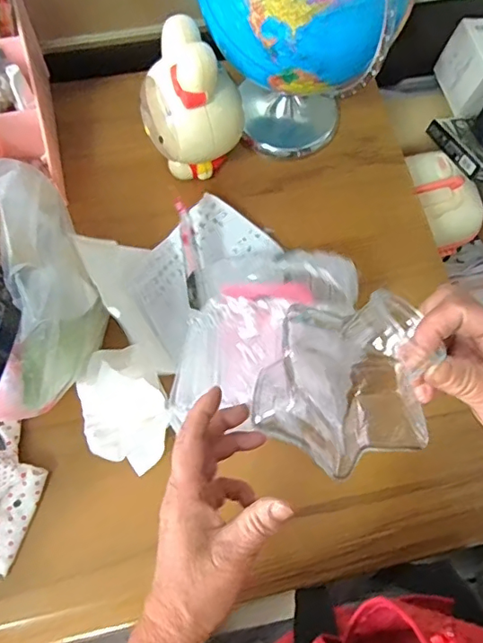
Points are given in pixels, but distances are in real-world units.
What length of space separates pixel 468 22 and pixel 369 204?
412mm

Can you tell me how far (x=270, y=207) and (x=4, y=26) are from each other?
14.35 inches

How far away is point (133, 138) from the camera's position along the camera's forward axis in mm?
685

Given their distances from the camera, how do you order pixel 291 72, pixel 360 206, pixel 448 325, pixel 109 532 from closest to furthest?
pixel 448 325 → pixel 291 72 → pixel 109 532 → pixel 360 206

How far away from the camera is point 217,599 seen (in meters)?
0.303

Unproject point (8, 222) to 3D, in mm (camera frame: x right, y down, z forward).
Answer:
(-198, -84, 437)

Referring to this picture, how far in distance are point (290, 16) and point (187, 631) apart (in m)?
0.488

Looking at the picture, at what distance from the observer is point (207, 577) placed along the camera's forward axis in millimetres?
305

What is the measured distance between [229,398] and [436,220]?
1.716ft

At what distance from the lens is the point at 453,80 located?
848 millimetres

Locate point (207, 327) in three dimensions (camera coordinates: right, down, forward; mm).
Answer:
(-34, 6, 521)

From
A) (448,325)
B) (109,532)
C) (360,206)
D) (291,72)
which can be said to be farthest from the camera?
(360,206)

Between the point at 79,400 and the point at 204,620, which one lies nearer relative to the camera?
the point at 204,620

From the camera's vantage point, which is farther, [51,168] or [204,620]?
[51,168]

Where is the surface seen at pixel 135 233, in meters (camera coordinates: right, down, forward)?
(-0.135, -0.111, 0.652)

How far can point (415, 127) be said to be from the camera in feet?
2.795

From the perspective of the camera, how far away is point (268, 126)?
68.5 centimetres

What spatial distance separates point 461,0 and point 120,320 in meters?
0.723

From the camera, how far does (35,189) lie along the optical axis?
0.473 meters

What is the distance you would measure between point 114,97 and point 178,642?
0.667 m

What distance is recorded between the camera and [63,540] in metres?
0.550

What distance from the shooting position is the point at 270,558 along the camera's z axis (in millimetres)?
525

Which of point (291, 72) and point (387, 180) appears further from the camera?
point (387, 180)
